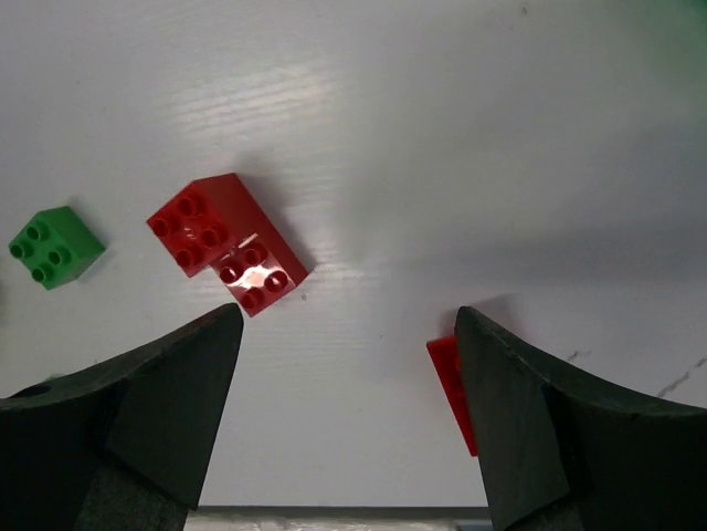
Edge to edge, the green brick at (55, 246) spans 3.7 cm.
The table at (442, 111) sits 18.7 cm from the camera.
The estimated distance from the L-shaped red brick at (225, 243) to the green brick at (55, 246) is 10.9 cm.
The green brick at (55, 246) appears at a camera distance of 22.3 cm.
